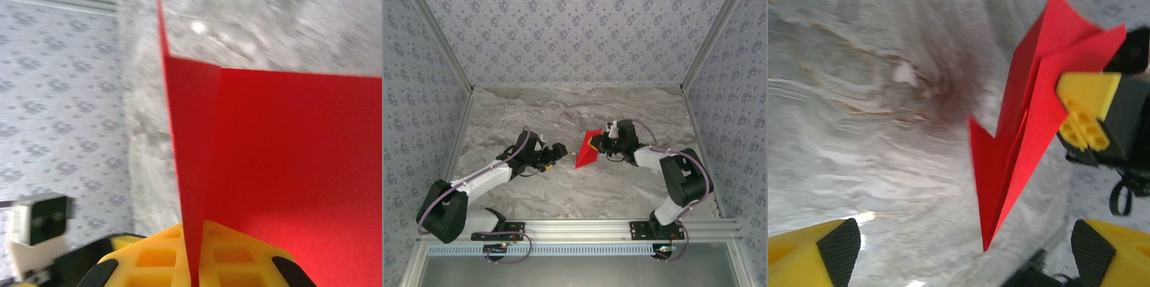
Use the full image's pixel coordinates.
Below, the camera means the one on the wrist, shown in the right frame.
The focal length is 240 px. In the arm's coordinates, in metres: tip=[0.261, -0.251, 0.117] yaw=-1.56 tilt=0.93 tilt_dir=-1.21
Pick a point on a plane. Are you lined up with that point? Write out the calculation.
Plane: pixel (1025, 138)
Going straight down, the gripper lands at: (842, 179)
Offset right in the image ≈ 0.080 m
Offset up in the image ≈ 0.027 m
Image right, in the arm's axes = (cos(yaw), sin(yaw)) = (cos(-1.56), sin(-1.56)) = (0.011, -1.000)
Image up, in the arm's axes = (-sin(yaw), cos(yaw)) = (1.000, 0.011)
Move = offset right × image right + offset up × image up = 0.080 × (0.011, -1.000) + 0.027 × (1.000, 0.011) = (0.028, -0.080) m
Target = tip + move = (0.261, -0.251) + (0.028, -0.080) = (0.289, -0.331) m
Length of the move = √(0.028² + (-0.080)²) = 0.085 m
Lined up (within 0.02 m)? 0.085 ≥ 0.02, so no
